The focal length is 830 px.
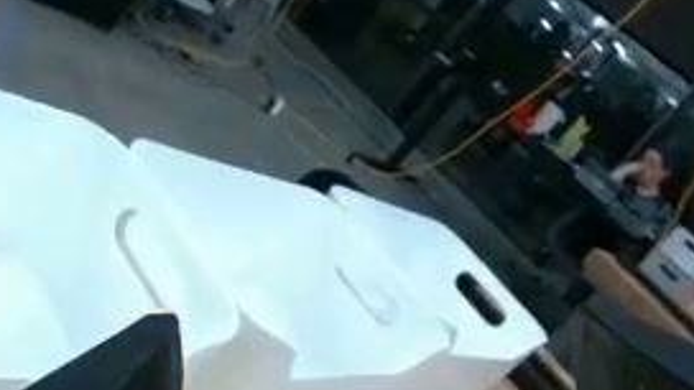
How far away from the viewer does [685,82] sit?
4.144 metres

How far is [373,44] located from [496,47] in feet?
2.272

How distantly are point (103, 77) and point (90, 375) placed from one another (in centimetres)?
333.3

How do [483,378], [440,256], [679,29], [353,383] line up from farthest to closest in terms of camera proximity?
[679,29] > [440,256] > [483,378] > [353,383]

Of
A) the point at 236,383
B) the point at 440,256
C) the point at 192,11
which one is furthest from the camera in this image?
the point at 192,11

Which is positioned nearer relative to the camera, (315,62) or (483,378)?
(483,378)

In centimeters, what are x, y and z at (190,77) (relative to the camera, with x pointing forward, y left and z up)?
(400.5, 77.1, 57.3)

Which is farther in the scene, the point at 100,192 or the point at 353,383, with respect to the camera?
the point at 353,383

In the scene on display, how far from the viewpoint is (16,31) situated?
9.896 feet

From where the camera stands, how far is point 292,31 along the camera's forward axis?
480.3 cm

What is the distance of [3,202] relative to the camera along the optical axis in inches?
14.52

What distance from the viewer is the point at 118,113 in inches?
120.53

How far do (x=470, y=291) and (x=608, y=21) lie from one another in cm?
386.3

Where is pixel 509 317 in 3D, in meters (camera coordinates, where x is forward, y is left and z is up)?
(0.683, -0.131, -0.100)

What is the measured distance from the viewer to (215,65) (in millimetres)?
4455

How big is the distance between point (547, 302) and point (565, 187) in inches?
63.25

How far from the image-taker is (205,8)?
4.570 metres

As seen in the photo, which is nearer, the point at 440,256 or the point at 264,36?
the point at 440,256

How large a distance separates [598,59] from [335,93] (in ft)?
4.659

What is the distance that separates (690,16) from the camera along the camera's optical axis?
4.144 m

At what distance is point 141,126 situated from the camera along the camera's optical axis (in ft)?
10.272

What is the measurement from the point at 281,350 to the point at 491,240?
165.65 inches

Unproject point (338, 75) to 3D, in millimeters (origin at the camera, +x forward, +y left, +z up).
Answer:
(4744, 60, 686)
